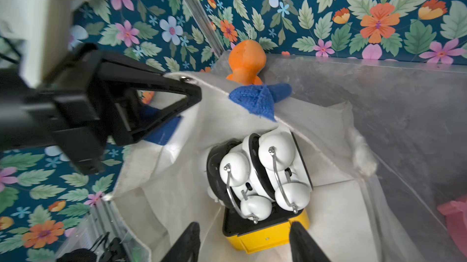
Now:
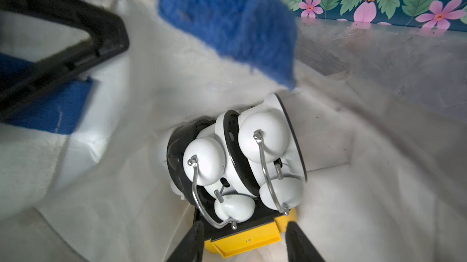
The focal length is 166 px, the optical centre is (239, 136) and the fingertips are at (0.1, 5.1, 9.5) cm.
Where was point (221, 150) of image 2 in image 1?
[246, 161]
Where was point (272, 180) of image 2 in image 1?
[283, 185]
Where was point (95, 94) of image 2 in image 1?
[180, 123]
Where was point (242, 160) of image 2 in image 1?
[261, 169]
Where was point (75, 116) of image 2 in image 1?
[169, 135]
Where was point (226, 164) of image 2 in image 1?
[250, 171]
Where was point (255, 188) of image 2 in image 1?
[271, 192]
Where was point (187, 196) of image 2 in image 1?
[221, 196]
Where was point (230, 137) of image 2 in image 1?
[253, 152]
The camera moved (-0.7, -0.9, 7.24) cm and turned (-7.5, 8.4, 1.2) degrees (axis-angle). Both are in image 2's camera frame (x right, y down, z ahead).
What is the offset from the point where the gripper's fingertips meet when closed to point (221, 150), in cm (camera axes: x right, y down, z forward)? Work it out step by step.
In image 1: (246, 161)
Lens distortion: small, but non-square pixels can throw off triangulation
Estimated depth: about 15.7 cm
Right of the camera = (x - centre x) * depth / focal length = (221 - 239) * 15.7 / 166 = -1.7 cm
Down from the camera = (y - centre y) * depth / focal length = (150 - 136) * 15.7 / 166 = 1.3 cm
Offset = (right, down, depth) - fingertips = (-1.7, 1.3, 15.7) - (0.1, 5.1, 9.5) = (-1.8, -3.8, 6.2) cm
Would the fingertips close on that exact spot? no
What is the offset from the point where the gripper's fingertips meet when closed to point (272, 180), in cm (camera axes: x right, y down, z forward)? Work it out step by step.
In image 1: (283, 185)
Lens distortion: small, but non-square pixels can throw off triangulation
Estimated depth: about 15.8 cm
Right of the camera: about 3.2 cm
Down from the camera: about 3.9 cm
Offset = (right, down, depth) - fingertips = (3.2, 3.9, 15.8) - (0.1, 5.1, 9.5) = (3.1, -1.2, 6.3) cm
Would the fingertips close on that exact spot? no
